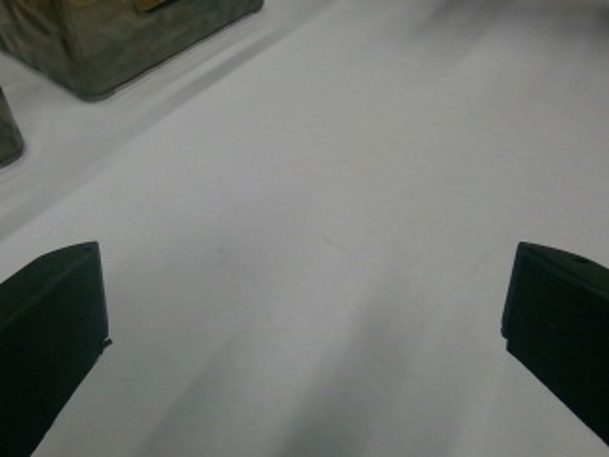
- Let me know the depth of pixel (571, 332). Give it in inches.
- 2.9 in
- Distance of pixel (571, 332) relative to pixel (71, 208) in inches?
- 6.4 in
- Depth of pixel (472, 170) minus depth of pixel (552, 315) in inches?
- 5.2 in
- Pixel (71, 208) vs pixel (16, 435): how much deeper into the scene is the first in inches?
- 3.9 in
